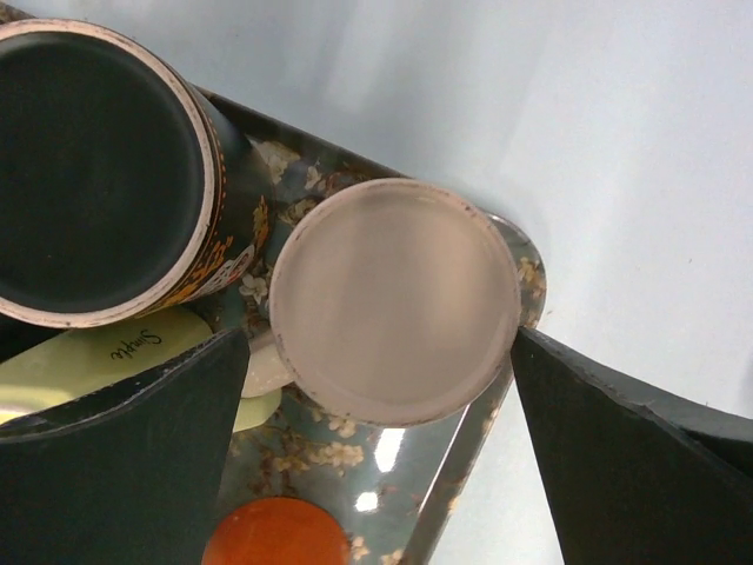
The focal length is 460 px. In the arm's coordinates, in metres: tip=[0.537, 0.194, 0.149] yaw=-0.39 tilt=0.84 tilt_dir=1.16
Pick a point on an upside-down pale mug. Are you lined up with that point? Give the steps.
Upside-down pale mug: at (394, 296)
Where the gripper would land if lowered straight down: (377, 337)
Error right in the picture ~ 0.005 m
Error up in the picture ~ 0.015 m
Picture right, in the arm's axes = (cos(yaw), sin(yaw)) = (cos(-0.39), sin(-0.39)) = (0.925, -0.380)
Picture up, in the arm's axes = (-sin(yaw), cos(yaw)) = (0.380, 0.925)
Move = error right * picture right + error up * picture up = 0.005 * (0.925, -0.380) + 0.015 * (0.380, 0.925) = (0.010, 0.012) m
Goal = tip + move = (0.537, 0.194) + (0.010, 0.012) = (0.547, 0.206) m
Length of the move = sqrt(0.010**2 + 0.012**2) = 0.016 m
Lined up (within 0.02 m)? 0.016 < 0.02, so yes
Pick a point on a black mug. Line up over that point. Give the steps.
Black mug: at (100, 165)
Where the gripper would land if lowered straight down: (377, 337)
Error right in the picture ~ -0.093 m
Error up in the picture ~ 0.057 m
Picture right, in the arm's axes = (cos(yaw), sin(yaw)) = (cos(-0.39), sin(-0.39)) = (0.925, -0.380)
Picture up, in the arm's axes = (-sin(yaw), cos(yaw)) = (0.380, 0.925)
Move = error right * picture right + error up * picture up = -0.093 * (0.925, -0.380) + 0.057 * (0.380, 0.925) = (-0.064, 0.088) m
Goal = tip + move = (0.537, 0.194) + (-0.064, 0.088) = (0.473, 0.282) m
Length of the move = sqrt((-0.064)**2 + 0.088**2) = 0.109 m
Lined up before the move (within 0.02 m)? 0.109 >= 0.02, so no
